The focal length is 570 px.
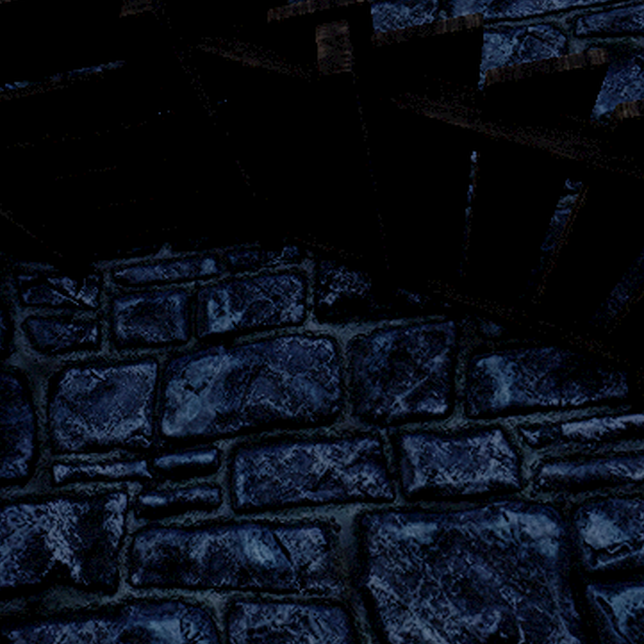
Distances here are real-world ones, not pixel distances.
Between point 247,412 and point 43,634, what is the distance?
1.74 meters

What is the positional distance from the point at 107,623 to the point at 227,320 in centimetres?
191

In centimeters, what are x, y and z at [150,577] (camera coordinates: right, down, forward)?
(-98, 147, 312)

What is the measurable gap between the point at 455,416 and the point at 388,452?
425 mm

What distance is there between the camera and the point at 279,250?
3696 mm

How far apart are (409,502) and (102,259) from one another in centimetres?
257

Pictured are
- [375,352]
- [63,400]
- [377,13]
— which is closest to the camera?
[375,352]

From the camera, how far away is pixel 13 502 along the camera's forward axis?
338 cm

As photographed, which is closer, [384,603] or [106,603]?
[384,603]

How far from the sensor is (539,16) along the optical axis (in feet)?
12.9

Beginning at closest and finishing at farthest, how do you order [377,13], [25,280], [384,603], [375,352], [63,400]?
[384,603], [375,352], [63,400], [25,280], [377,13]

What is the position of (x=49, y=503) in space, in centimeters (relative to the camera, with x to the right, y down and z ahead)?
(-168, 113, 340)

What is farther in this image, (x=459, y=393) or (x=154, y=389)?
(x=154, y=389)

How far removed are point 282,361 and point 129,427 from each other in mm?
1039

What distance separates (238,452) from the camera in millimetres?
3285

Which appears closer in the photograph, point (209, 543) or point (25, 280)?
point (209, 543)

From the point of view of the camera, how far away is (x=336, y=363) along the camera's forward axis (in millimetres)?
3364

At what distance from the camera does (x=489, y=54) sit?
12.8 ft

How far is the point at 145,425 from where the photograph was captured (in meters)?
3.46

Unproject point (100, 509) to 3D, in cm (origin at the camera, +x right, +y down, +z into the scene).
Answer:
(-133, 114, 332)

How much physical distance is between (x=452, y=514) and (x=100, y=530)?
6.74 feet

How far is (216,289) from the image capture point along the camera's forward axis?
145 inches

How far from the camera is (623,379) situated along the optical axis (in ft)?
9.93
